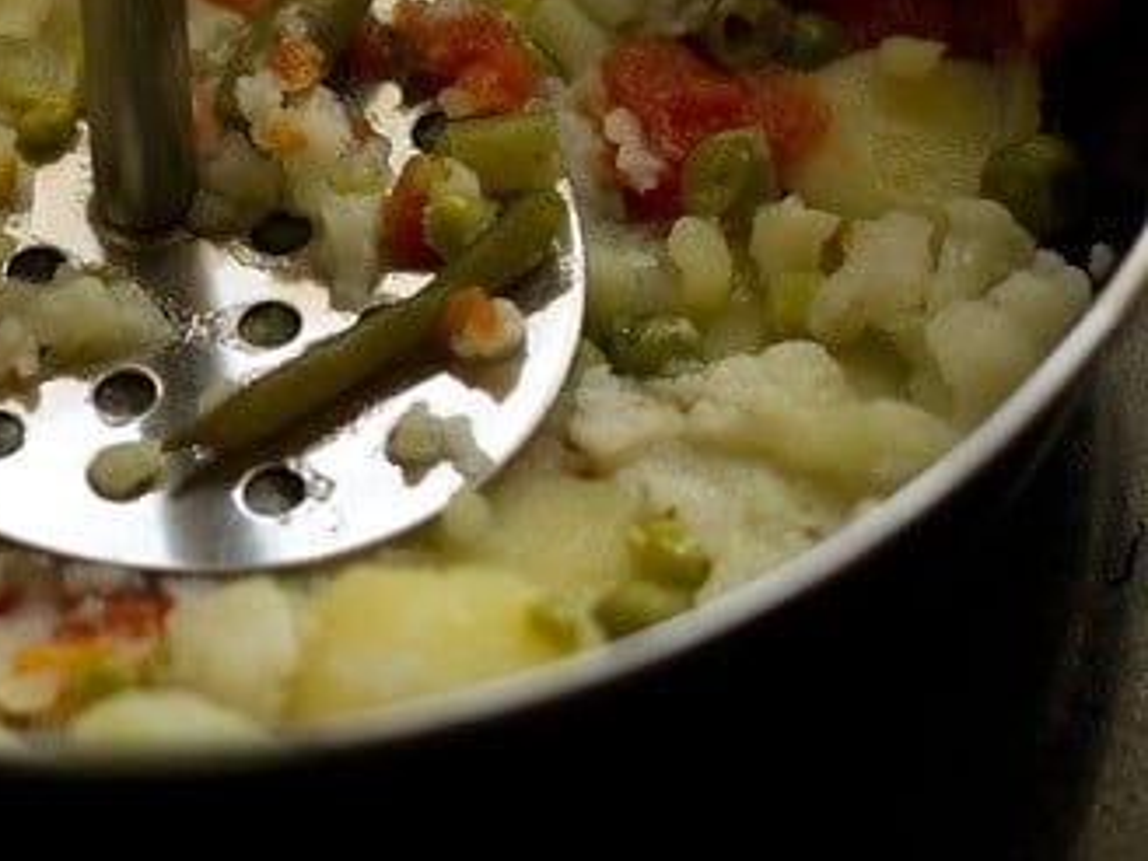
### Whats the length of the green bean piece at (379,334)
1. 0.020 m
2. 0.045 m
2

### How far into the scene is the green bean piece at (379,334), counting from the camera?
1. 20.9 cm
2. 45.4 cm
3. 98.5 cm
2

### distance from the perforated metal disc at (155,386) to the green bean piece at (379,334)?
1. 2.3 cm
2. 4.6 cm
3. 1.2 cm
1

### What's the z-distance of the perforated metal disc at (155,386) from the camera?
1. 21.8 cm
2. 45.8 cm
2

